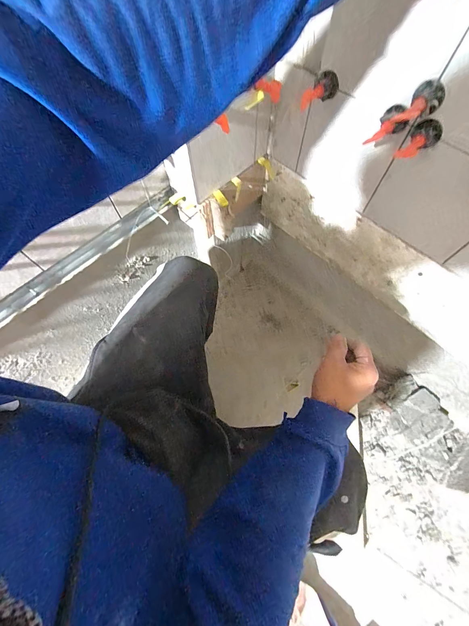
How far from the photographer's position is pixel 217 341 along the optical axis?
31.78 inches

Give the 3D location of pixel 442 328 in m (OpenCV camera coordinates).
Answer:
(0.405, 0.030, 0.525)

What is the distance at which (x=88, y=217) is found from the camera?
1.428 ft

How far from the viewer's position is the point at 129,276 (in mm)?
632

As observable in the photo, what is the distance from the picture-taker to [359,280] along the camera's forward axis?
58.6 cm

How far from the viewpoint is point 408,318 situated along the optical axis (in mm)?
560

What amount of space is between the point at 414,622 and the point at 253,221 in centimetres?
94.3

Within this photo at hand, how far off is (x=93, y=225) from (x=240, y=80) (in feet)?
1.116

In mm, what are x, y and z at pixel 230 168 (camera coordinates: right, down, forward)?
(-8, -266, 497)

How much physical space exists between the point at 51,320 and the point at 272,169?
54.4 cm

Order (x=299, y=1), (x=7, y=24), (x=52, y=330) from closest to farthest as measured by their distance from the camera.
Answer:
1. (x=7, y=24)
2. (x=299, y=1)
3. (x=52, y=330)

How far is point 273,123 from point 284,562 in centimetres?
63.3

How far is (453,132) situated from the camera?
31.8 cm

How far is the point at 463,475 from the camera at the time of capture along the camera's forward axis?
59.7cm

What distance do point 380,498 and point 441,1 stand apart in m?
0.838

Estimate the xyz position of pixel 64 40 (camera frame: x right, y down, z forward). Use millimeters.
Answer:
(-94, -151, 150)

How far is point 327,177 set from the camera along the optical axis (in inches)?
19.16

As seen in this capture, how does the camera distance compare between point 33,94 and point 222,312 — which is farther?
point 222,312

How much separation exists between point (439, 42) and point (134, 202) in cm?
44.5

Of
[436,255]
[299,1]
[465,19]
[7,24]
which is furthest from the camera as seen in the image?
[436,255]

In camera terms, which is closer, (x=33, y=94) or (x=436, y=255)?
(x=33, y=94)

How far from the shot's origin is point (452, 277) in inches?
17.10

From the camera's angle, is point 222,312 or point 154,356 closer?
point 154,356
